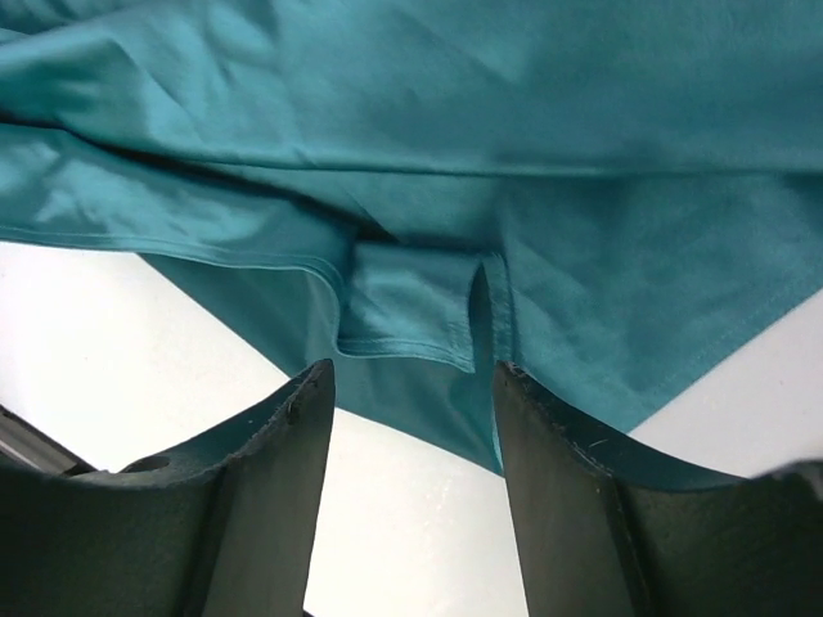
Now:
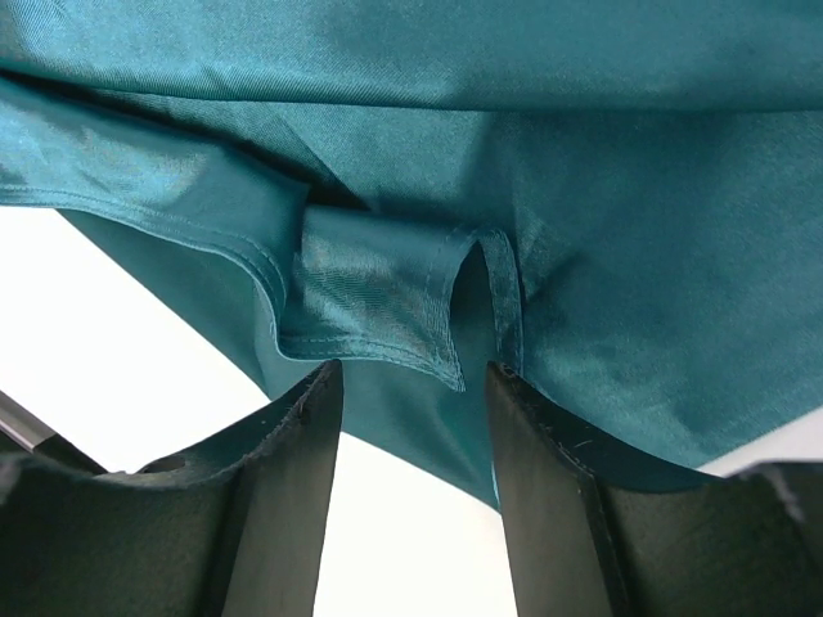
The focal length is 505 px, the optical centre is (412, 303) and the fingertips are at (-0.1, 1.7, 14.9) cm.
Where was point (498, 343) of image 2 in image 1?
[494, 337]
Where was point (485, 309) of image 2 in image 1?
[486, 313]
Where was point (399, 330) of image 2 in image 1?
[424, 331]
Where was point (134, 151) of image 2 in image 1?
[218, 204]
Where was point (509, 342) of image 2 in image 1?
[503, 335]
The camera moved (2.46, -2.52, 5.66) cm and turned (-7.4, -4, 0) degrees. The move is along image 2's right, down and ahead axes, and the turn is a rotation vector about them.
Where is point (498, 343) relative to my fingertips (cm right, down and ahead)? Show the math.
Match in image 1: (494, 337)
Lens distortion: small
Without the rotation = (494, 337) rotated by (7.4, 4, 0) degrees = (531, 272)
Shift in y = 272 - 343 = -71 px
Pixels from centre = 272 - 303 = -31 px
Depth = (focal length × move down - pixels from centre × move ahead) / shift = (505 × (-2.52) - (-31) × 5.66) / (-71) = (-1272.6 - (-175.46)) / (-71) = -1097.14 / (-71) = 15.5 cm
Right of the camera = (x - centre x) × depth / focal length = (498 - 412) × 15.5 / 505 = 2.6 cm
Down from the camera = (y - centre y) × depth / focal length = (343 - 303) × 15.5 / 505 = 1.2 cm
From the fingertips = (right, down, depth) - fingertips = (2.6, 1.2, 15.5) - (-0.1, 1.7, 14.9) = (2.7, -0.5, 0.6) cm
Would closing now pinch that exact spot? maybe
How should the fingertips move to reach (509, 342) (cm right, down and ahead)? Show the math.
Match in image 1: (503, 335)
Lens distortion: small
Without the rotation = (503, 335) rotated by (7.4, 4, 0) degrees = (540, 270)
Shift in y = 270 - 342 = -72 px
Pixels from centre = 270 - 303 = -33 px
Depth = (focal length × move down - pixels from centre × move ahead) / shift = (505 × (-2.52) - (-33) × 5.66) / (-72) = (-1272.6 - (-186.78)) / (-72) = -1085.82 / (-72) = 15.1 cm
Right of the camera = (x - centre x) × depth / focal length = (509 - 412) × 15.1 / 505 = 2.9 cm
Down from the camera = (y - centre y) × depth / focal length = (342 - 303) × 15.1 / 505 = 1.2 cm
From the fingertips = (right, down, depth) - fingertips = (2.9, 1.2, 15.1) - (-0.1, 1.7, 14.9) = (3.0, -0.5, 0.2) cm
Would closing now pinch that exact spot? maybe
